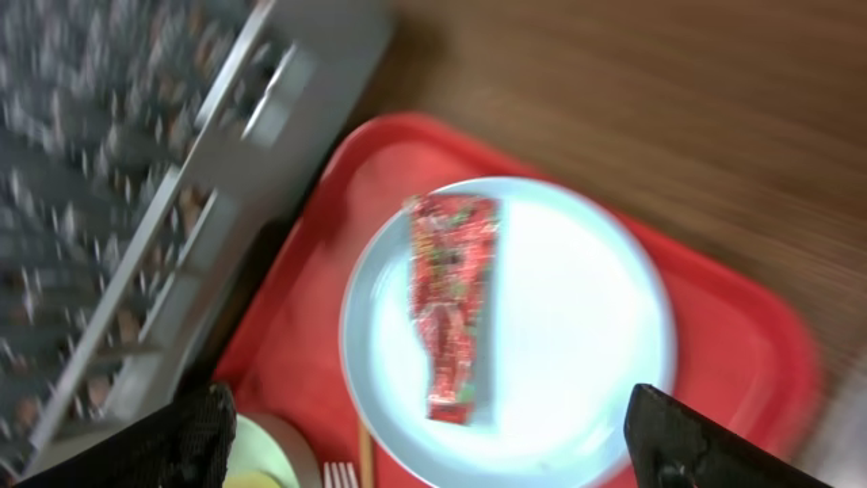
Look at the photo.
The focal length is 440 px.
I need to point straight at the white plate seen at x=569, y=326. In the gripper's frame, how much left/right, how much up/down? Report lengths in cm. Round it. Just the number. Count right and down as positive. +8, +8
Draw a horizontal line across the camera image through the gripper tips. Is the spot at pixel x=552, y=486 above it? no
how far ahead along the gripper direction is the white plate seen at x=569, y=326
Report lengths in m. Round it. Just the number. 0.14
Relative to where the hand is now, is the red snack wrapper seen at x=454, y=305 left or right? right
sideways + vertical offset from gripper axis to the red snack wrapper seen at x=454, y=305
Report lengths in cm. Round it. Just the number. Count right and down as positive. +1, +7
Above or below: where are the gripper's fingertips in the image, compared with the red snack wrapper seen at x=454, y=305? below
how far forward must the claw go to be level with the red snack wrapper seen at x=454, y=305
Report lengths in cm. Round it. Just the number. 15
